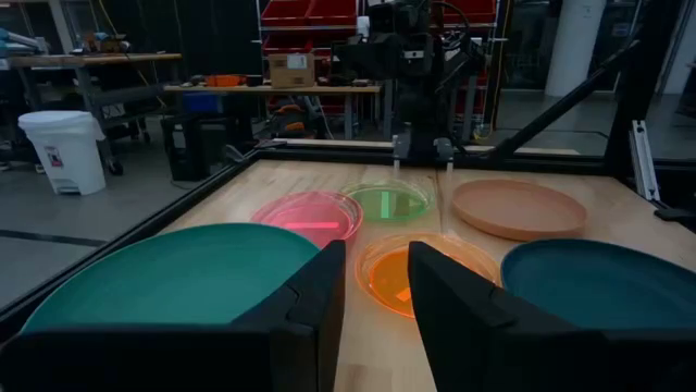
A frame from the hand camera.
### On which side, left or right, of the fingers is the orange plate near (383,260)?
a: right
b: left
a

### Which one's nearer to the gripper jaws — the green plate near (194,276) or the translucent pink plate near (320,213)?
a: the green plate
b: the translucent pink plate
a

### How far is the orange plate near (383,260) in front of your fingers, counting only the gripper's forward direction?
a: 45.0 cm
b: 27.5 cm
b

